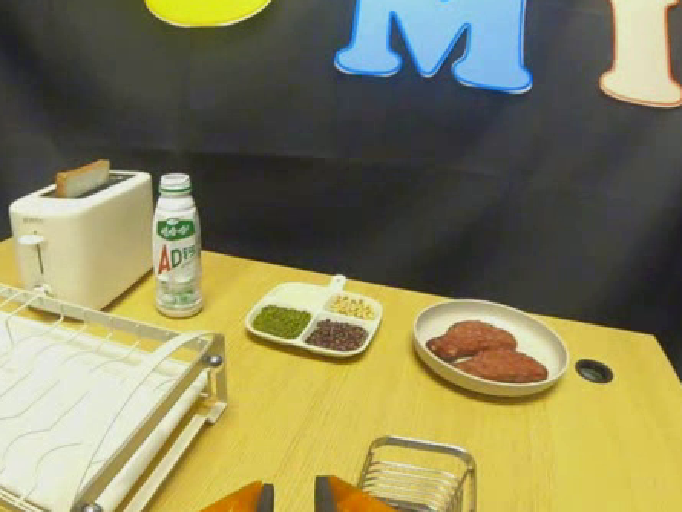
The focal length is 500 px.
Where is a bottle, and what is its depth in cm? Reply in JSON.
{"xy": [177, 246], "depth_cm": 58.8}
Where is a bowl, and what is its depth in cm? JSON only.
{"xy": [492, 345], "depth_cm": 59.4}
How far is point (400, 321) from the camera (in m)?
0.691
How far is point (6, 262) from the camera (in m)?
0.759
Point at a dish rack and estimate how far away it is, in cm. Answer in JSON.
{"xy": [13, 406], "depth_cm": 41.6}
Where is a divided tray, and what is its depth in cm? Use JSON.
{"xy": [314, 319], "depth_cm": 64.2}
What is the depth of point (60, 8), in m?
0.769
